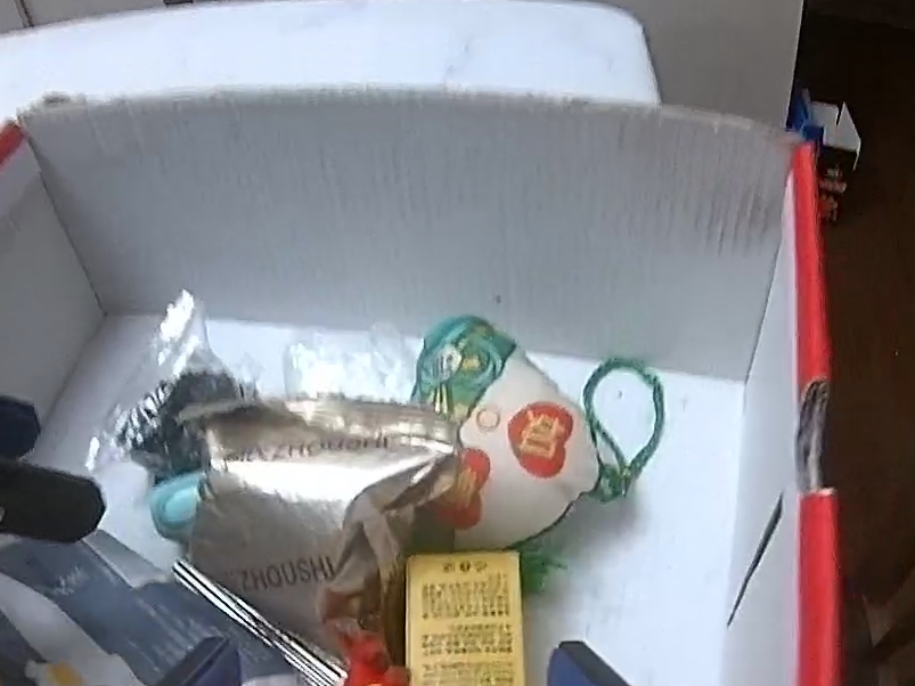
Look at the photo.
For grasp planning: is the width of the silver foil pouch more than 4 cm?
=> Yep
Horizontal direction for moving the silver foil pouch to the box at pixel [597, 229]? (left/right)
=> Right
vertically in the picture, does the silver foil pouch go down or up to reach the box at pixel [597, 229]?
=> Up
